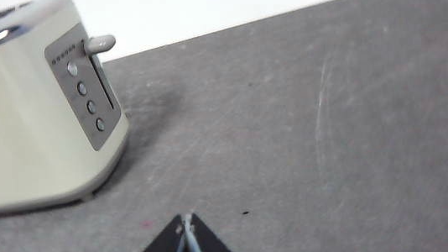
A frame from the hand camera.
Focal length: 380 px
To move the cream boxy toaster seen at (x=20, y=122) off the picture by the shortest route, should it be slid right or left?
Left.

If only the right half of the picture were blacked out, would the button seen at (x=72, y=67) be mostly blacked out too?
No.

Sweeping sideways from the photo's centre, which direction gets you to the button seen at (x=72, y=67) before you hit the edge, left or right?
Left.

